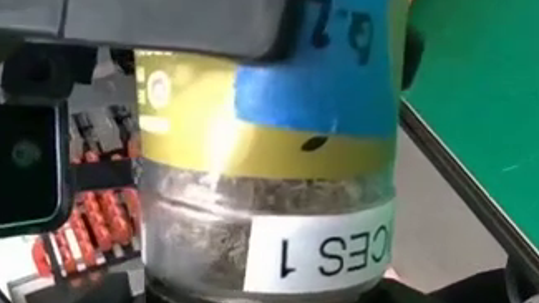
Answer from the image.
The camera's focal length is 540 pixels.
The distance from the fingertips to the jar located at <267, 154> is 4.2 centimeters.
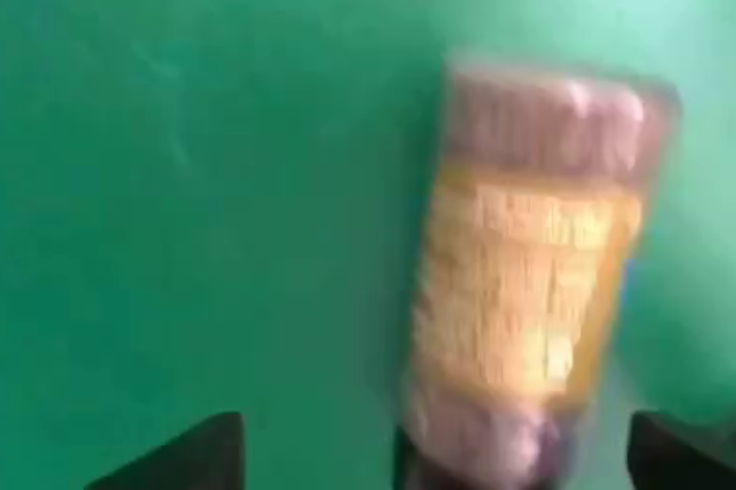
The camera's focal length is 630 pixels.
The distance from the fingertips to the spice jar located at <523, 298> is 3.4 centimeters.
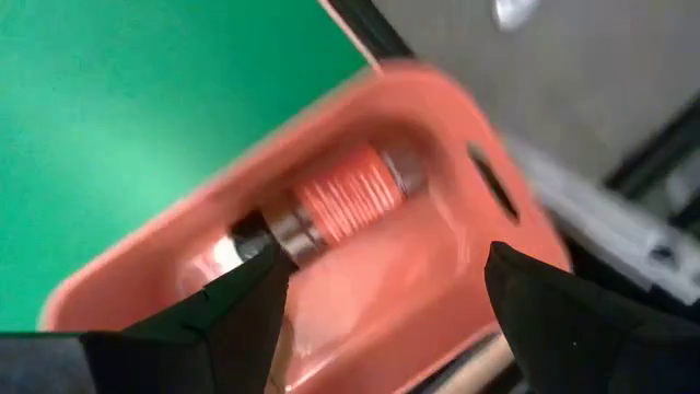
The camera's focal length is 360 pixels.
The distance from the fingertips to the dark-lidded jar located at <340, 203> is 8.5 centimeters.
